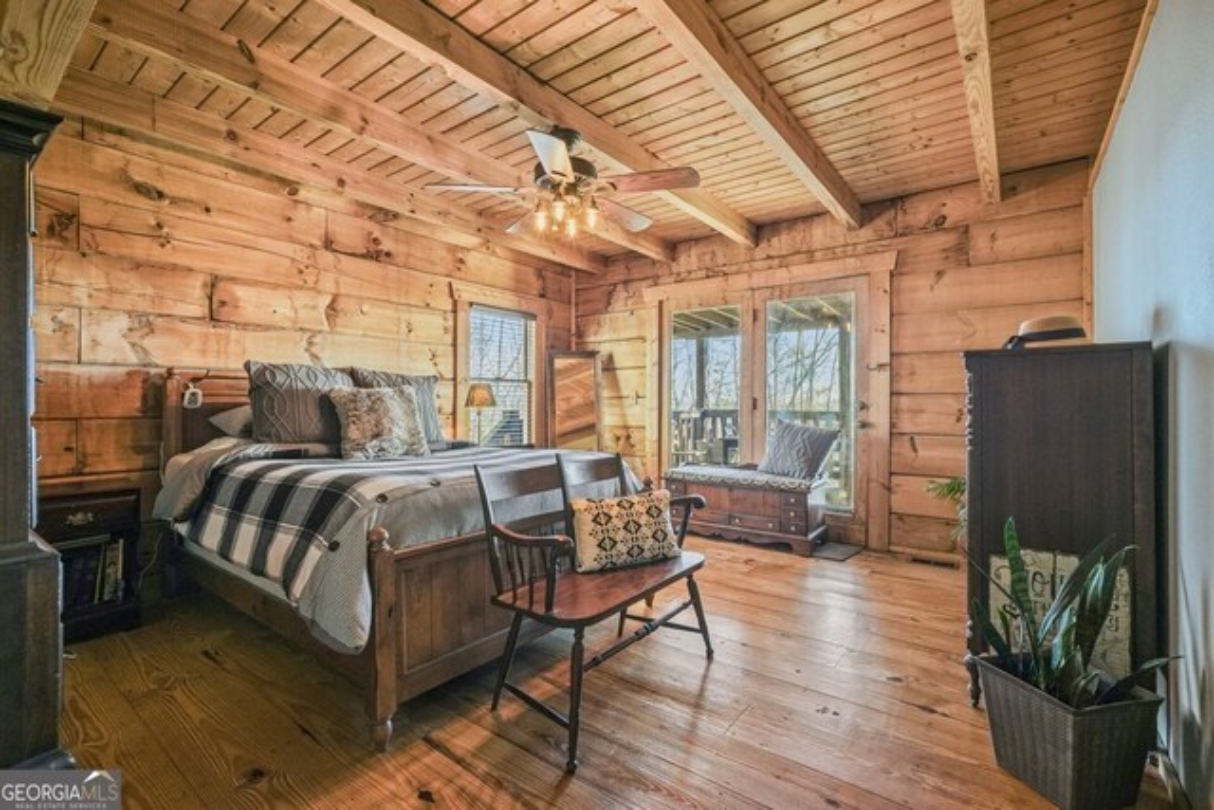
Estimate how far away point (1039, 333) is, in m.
2.182
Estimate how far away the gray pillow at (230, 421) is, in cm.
316.6
